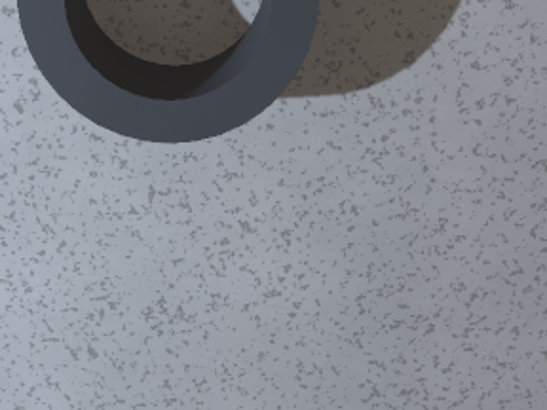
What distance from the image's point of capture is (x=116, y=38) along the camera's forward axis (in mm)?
414

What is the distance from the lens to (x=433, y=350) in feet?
1.587

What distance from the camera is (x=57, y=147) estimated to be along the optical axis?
0.432 m

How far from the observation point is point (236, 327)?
0.474 m

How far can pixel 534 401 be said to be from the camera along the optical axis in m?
0.498

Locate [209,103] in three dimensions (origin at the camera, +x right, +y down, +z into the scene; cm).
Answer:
(-2.4, -3.9, 37.7)

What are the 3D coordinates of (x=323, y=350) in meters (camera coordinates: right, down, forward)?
(0.024, 0.070, 0.481)

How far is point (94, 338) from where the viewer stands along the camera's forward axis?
0.473 metres

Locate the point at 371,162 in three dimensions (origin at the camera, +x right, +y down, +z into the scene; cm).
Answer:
(4.3, -1.9, 44.2)

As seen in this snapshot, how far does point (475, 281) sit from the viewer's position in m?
0.469

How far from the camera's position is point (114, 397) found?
1.599 ft

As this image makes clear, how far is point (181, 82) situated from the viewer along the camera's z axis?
0.396 m
